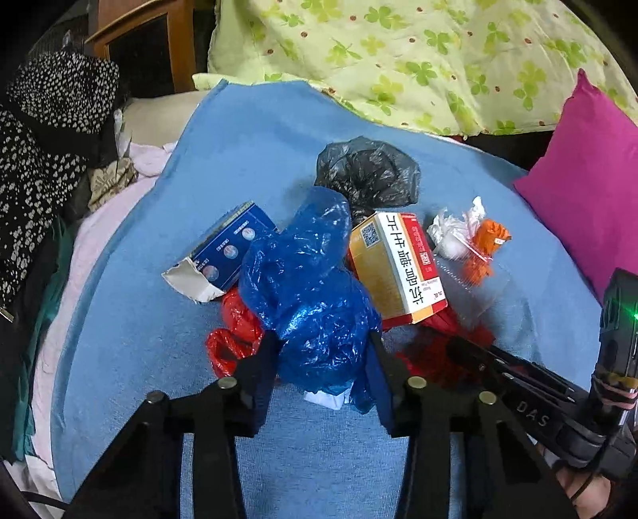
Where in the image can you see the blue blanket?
(207, 167)
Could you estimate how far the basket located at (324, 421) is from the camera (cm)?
Not in view.
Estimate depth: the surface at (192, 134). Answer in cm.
34.9 cm.
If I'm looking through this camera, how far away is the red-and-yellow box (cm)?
15.8 cm.
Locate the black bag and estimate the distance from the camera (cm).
(369, 171), 20.1 cm
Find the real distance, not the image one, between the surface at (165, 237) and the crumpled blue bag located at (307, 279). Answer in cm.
21.7 cm.
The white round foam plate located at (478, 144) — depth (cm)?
Not in frame.
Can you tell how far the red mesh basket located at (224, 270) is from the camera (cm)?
Not found.
